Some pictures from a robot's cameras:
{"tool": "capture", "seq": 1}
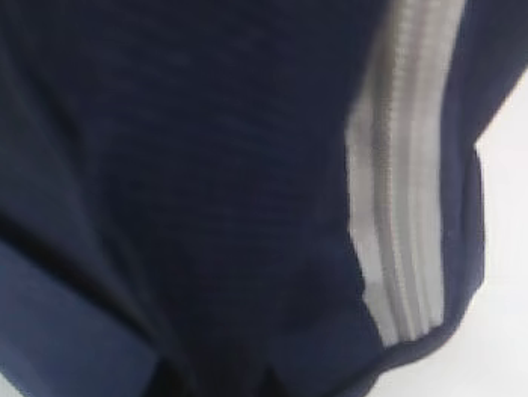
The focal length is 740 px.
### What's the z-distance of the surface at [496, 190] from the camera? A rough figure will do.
about 31 cm

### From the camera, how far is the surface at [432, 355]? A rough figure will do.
about 28 cm

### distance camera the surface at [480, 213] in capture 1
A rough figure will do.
about 30 cm

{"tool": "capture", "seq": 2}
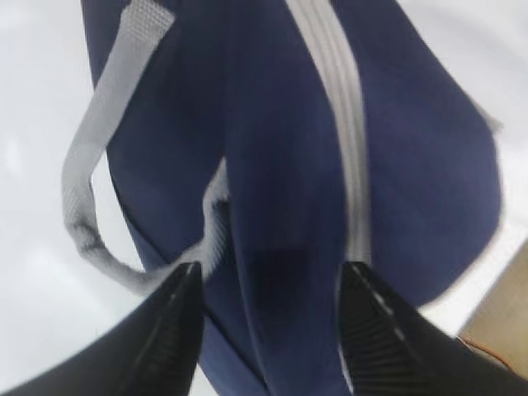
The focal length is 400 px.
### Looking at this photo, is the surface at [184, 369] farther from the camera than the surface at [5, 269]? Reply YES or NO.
NO

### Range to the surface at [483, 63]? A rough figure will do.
about 43 cm

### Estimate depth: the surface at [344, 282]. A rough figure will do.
about 11 cm

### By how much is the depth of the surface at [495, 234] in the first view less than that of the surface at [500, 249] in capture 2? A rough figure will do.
7 cm

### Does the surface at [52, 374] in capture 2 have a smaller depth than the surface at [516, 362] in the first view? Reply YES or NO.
YES

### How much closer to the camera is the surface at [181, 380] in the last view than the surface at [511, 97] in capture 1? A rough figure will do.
22 cm

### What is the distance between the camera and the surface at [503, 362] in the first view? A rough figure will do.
about 29 cm

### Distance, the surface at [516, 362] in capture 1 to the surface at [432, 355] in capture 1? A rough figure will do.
about 3 cm

